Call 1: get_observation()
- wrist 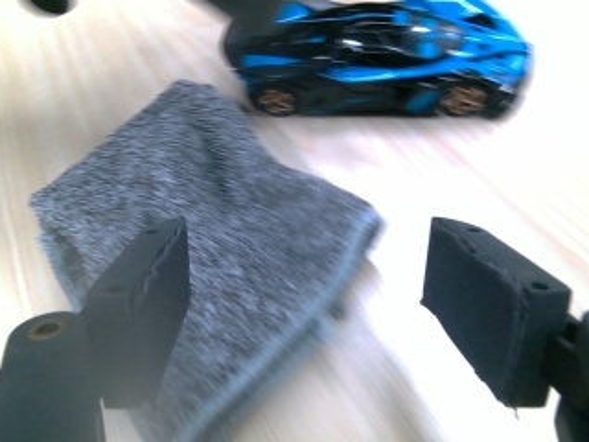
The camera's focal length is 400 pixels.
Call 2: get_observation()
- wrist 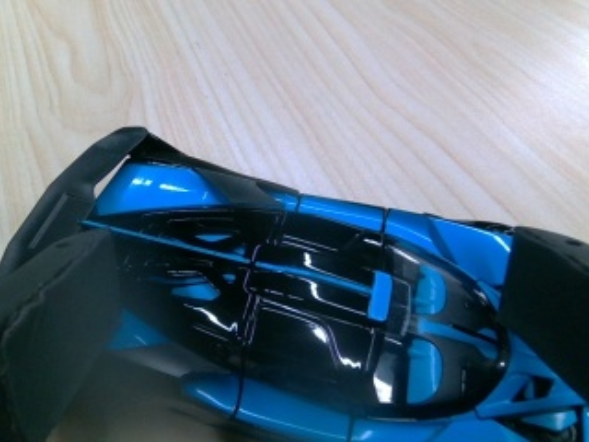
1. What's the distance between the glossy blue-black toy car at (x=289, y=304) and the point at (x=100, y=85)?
15.3 cm
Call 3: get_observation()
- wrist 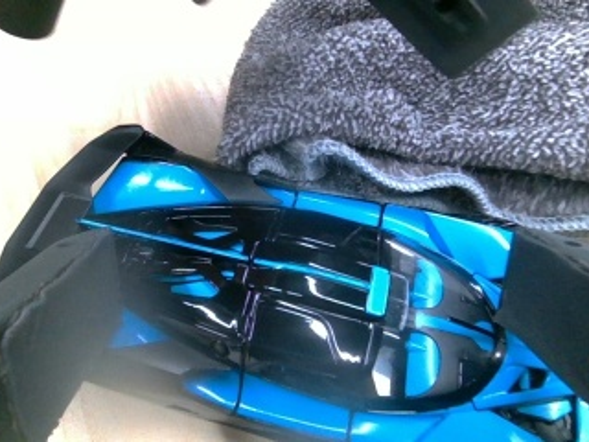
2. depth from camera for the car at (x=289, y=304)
8.7 cm
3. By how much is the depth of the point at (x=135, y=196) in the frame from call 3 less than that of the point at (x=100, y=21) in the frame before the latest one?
10.1 cm
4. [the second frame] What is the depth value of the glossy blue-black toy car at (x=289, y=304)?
8.6 cm
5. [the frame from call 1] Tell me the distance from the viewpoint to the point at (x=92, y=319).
6.6 cm
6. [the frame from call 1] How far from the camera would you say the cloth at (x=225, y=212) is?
18.0 cm
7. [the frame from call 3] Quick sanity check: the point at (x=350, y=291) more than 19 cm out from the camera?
no
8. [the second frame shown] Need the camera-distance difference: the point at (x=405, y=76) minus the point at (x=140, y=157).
6.8 cm
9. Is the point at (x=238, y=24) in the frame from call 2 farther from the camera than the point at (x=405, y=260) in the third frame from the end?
yes
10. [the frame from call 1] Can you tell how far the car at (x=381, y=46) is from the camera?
19.0 cm
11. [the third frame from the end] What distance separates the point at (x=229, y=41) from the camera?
20.7 cm
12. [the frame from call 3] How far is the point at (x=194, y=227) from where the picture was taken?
10.2 cm
